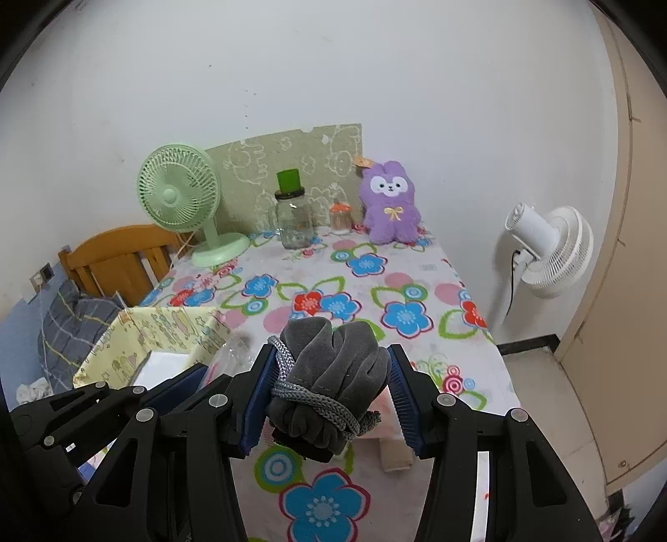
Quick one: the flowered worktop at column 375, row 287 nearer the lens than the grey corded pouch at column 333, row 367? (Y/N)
N
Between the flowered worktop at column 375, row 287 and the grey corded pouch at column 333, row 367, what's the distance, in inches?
14.5
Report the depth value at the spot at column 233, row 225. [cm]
73.7
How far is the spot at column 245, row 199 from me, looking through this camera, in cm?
69.1
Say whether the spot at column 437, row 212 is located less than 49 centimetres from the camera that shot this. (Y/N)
N
